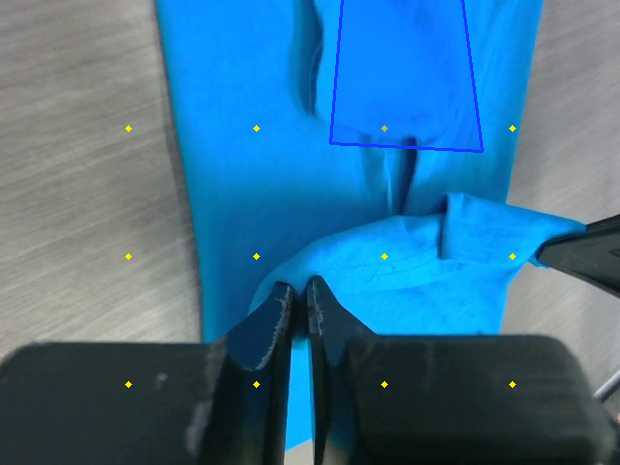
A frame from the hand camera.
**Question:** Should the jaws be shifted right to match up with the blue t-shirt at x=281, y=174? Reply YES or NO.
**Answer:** NO

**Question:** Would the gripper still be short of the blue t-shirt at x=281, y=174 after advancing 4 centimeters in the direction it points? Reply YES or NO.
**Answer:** YES

